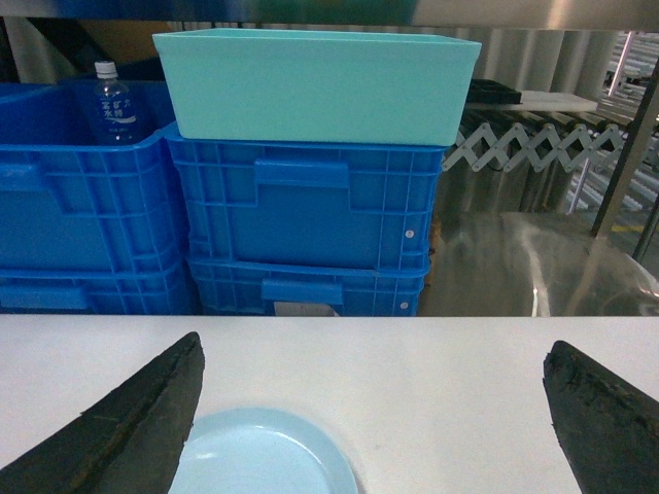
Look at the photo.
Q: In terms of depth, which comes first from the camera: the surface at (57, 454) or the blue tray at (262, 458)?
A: the surface at (57, 454)
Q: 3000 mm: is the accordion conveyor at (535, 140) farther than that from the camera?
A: no
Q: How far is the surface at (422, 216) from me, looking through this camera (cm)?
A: 48.9 cm
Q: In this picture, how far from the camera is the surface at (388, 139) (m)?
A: 0.439 m
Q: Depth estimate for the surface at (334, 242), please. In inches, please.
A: 20.1 in
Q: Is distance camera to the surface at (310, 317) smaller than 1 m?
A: yes
